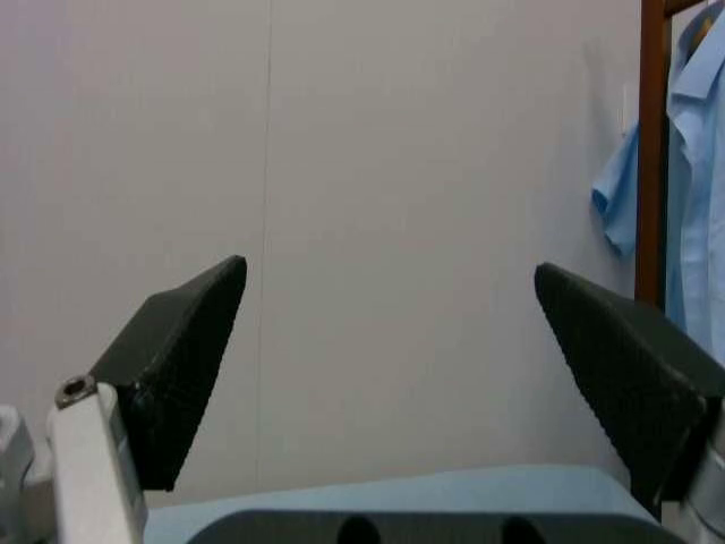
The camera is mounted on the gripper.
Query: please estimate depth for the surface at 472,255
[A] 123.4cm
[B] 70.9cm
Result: B
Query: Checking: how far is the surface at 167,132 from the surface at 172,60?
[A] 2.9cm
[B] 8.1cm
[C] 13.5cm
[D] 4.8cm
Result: B
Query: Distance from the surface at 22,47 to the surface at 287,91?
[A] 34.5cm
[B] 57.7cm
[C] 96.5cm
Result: A
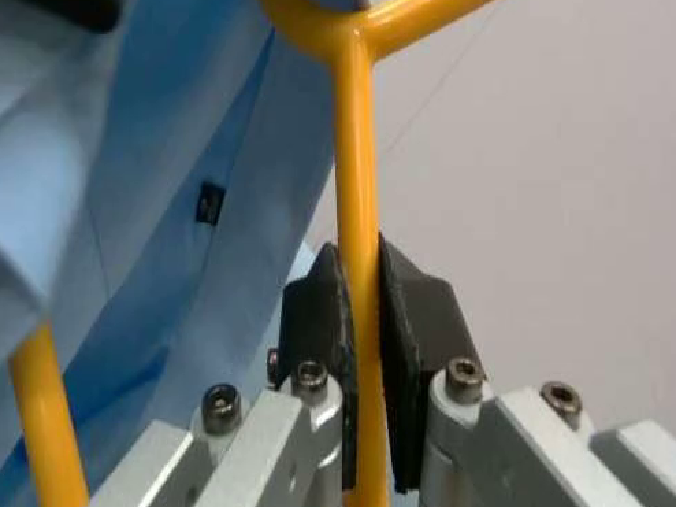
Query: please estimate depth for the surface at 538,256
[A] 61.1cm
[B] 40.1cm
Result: A
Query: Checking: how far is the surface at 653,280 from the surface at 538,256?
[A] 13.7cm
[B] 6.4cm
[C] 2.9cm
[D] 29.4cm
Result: A
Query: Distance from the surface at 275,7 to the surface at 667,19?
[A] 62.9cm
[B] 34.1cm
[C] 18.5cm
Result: A
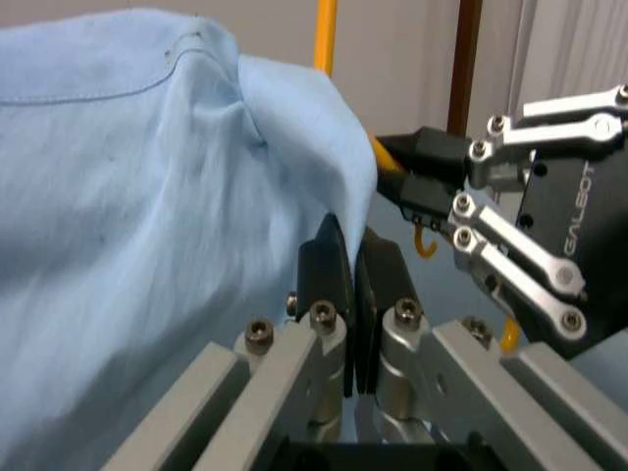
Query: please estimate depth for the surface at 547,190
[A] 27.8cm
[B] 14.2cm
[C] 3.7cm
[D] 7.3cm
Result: B
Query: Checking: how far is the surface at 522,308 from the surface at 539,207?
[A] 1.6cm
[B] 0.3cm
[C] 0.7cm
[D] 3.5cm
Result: D
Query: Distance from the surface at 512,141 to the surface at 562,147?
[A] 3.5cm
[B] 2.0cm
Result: B
